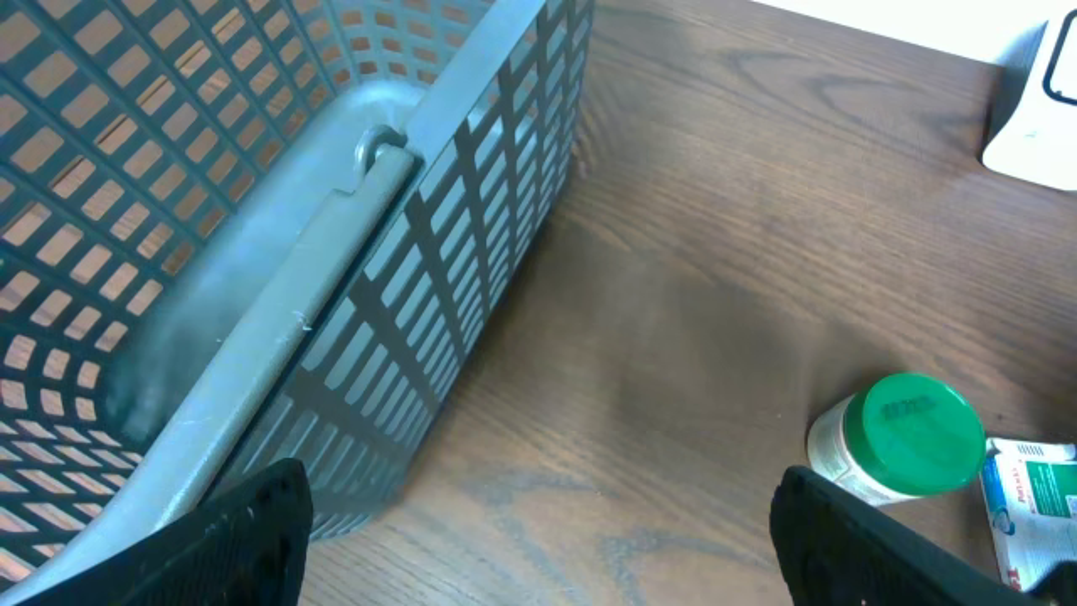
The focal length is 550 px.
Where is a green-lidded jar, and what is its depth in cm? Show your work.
Position in the image: (896, 443)
Endpoints: (884, 380), (907, 499)
Size in pixels = sqrt((907 - 884)^2 + (499 - 380)^2) = 121 px
True size: about 6.5 cm
Depth = focal length * true size / size in pixels = 550 * 6.5 / 121 = 29.5 cm
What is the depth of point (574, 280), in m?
0.442
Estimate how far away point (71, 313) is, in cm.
37.1
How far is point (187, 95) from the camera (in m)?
0.360
